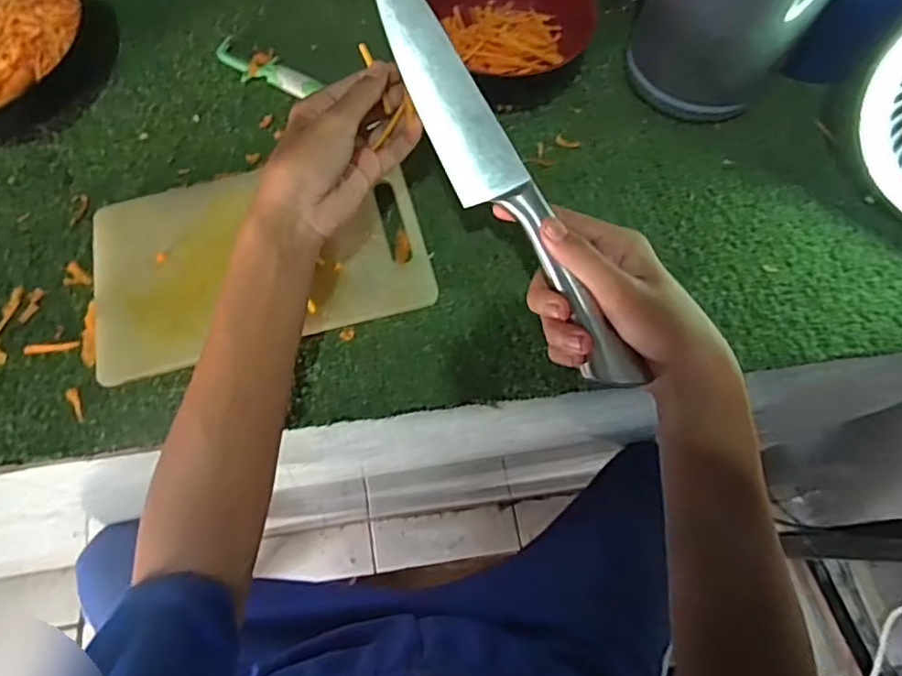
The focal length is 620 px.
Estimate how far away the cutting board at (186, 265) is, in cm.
46.6
